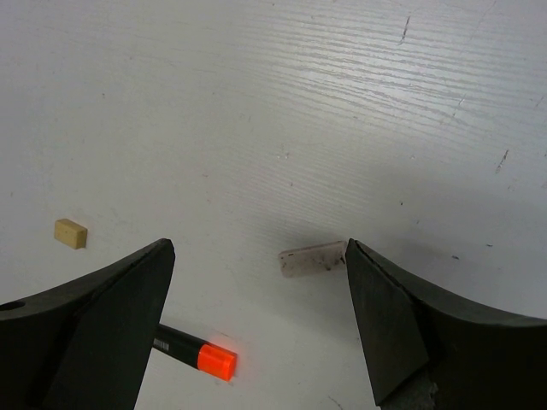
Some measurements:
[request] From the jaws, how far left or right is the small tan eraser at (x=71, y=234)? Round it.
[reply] 21 cm to the left
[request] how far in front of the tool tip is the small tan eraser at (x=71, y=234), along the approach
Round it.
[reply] 12 cm
